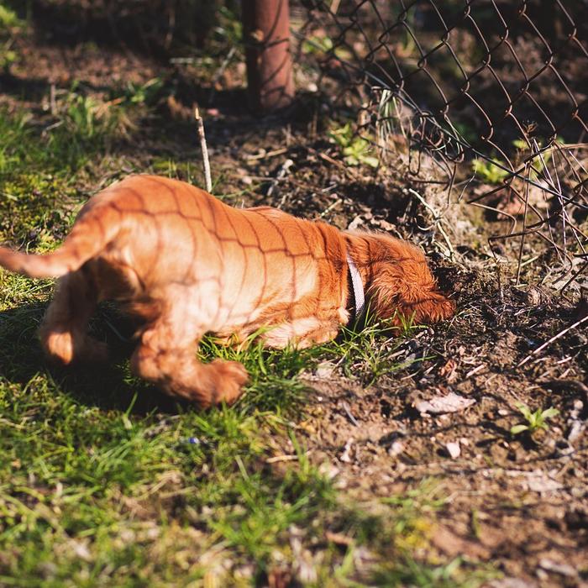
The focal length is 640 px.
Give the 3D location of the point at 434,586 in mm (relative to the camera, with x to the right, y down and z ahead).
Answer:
(444, 925, 2035)

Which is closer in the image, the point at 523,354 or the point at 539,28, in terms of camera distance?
the point at 523,354

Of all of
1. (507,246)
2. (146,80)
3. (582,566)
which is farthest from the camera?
(146,80)

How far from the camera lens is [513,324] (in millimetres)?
3326

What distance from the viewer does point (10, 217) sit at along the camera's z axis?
4031mm

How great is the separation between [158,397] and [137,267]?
2.10 ft

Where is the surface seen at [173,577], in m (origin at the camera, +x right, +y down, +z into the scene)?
(-0.39, 0.92, 2.08)

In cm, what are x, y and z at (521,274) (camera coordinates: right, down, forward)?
(134, -12, 380)

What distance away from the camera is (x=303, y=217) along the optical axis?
4.09m

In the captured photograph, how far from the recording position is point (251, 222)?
3.16 metres

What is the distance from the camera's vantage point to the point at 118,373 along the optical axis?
3031 millimetres

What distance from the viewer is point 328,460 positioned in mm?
2631

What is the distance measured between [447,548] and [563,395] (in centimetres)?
108

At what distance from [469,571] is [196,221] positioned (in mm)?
1721

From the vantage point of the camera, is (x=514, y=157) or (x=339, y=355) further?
(x=514, y=157)

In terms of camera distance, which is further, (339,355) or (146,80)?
(146,80)

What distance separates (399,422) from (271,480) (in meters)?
0.70

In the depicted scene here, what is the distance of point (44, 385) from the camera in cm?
288

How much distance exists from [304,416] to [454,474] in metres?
0.67

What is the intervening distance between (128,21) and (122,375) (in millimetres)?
4177

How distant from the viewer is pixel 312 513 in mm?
2336

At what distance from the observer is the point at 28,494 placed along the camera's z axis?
239cm

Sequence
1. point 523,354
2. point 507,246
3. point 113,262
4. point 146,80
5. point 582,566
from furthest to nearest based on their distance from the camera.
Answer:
point 146,80
point 507,246
point 523,354
point 113,262
point 582,566
